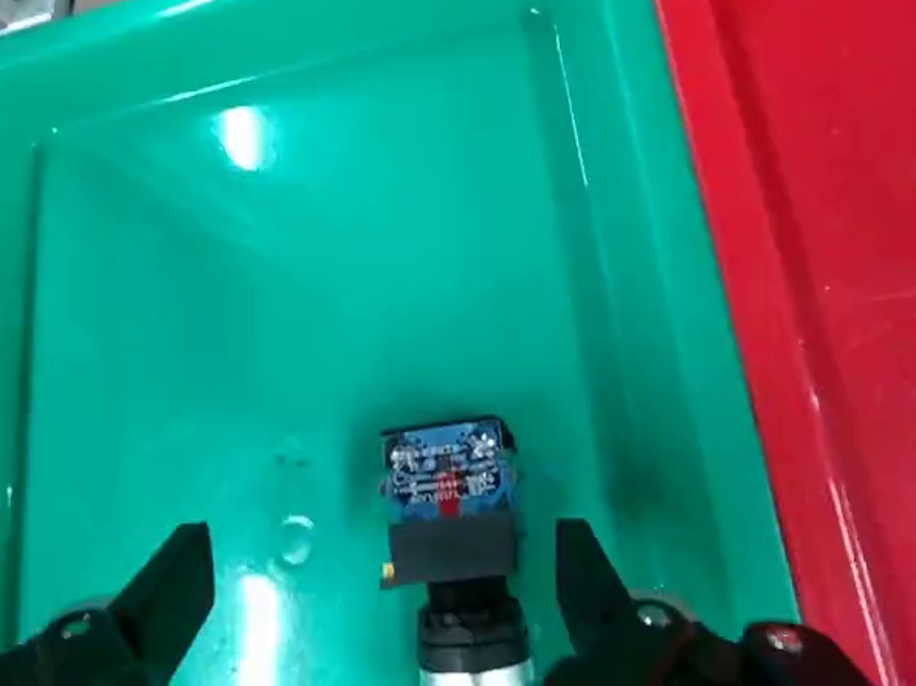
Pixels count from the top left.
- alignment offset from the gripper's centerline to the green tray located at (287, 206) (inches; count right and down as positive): [-1.6, -3.4]
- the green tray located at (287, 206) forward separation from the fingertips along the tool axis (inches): 2.8
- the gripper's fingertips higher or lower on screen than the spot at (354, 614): higher
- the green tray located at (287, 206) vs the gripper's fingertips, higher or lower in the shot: higher
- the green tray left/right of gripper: left
